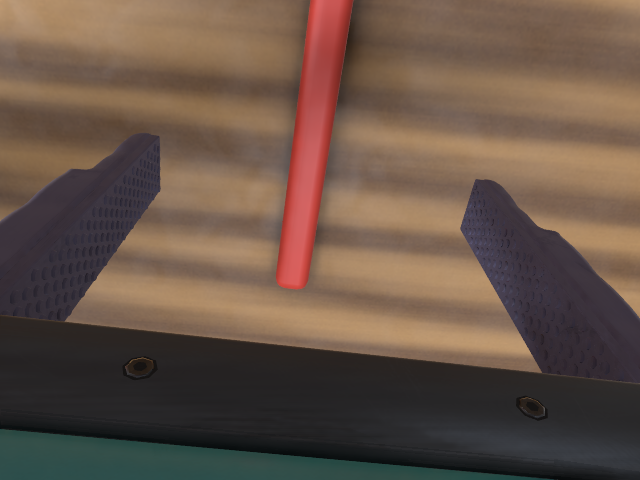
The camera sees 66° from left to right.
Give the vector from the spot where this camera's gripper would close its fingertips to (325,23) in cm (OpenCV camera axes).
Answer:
(0.4, -10.3, 8.1)

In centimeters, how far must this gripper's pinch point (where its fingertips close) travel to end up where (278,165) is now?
14.4

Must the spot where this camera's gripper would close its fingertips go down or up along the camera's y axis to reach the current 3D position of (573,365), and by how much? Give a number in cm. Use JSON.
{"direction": "down", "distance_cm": 5.4}

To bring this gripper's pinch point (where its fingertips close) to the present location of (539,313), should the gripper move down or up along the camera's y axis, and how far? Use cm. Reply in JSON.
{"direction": "down", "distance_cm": 4.4}

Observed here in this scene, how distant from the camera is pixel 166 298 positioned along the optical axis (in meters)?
0.395

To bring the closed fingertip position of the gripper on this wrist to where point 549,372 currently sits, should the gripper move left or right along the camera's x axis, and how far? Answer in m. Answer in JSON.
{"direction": "right", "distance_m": 0.063}

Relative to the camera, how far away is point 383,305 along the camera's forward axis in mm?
400

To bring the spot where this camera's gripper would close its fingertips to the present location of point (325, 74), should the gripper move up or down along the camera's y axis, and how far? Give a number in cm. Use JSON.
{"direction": "up", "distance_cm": 7.7}

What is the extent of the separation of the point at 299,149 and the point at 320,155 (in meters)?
0.014

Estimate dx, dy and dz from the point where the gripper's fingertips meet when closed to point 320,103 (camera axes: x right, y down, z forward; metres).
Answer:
(0.001, -0.062, 0.102)

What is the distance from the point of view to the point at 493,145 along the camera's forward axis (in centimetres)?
34.1

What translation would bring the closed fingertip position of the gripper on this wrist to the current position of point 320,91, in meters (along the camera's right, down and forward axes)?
(0.001, -0.068, 0.099)

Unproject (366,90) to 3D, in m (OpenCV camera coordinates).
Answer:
(0.030, -0.098, 0.323)

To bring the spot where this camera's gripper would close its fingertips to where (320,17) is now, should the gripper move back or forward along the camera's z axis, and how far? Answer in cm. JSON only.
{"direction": "forward", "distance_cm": 8.0}

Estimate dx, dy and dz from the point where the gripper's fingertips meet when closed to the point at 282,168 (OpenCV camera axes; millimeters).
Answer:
(-25, -27, 140)

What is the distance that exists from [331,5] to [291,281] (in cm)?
18.7

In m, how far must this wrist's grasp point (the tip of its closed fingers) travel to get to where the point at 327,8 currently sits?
0.135

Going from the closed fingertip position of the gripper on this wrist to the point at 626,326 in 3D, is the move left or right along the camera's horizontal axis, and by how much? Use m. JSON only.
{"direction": "right", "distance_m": 0.075}

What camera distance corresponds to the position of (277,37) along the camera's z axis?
12.13 inches
